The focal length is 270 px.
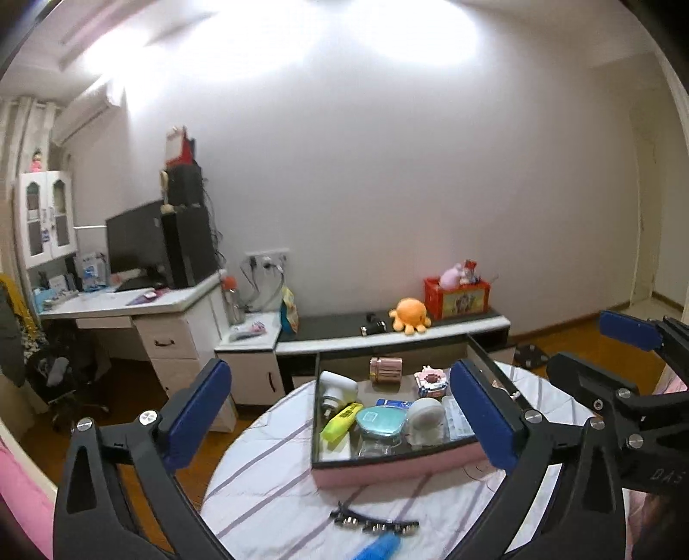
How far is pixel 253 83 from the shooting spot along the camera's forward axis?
1.108 m

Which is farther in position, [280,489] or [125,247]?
[125,247]

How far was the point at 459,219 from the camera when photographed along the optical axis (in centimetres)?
135.2

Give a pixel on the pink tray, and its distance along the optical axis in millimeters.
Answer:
[388,472], 235 millimeters

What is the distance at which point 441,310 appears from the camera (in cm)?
127.0

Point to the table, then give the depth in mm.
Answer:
[267, 487], 241 mm

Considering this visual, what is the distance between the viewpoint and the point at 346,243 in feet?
4.525

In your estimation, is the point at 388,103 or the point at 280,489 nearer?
the point at 280,489

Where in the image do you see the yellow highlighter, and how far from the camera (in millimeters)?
[341,421], 308 millimeters

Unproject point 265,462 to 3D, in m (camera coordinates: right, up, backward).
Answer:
(-0.094, -0.232, -0.280)

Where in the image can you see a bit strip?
(375, 521)

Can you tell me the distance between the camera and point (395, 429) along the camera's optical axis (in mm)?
289

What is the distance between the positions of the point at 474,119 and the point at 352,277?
47.18 inches

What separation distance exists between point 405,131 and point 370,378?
4.227 ft

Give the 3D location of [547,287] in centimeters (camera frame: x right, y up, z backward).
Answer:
(152.7, -2.9, -148.8)

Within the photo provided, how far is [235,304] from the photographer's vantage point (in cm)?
132.9

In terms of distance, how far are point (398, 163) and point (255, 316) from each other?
44.56 inches

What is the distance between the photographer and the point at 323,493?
236mm

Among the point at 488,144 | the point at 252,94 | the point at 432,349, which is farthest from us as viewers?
the point at 488,144

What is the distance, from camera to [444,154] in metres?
1.247

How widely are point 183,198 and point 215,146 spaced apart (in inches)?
15.92
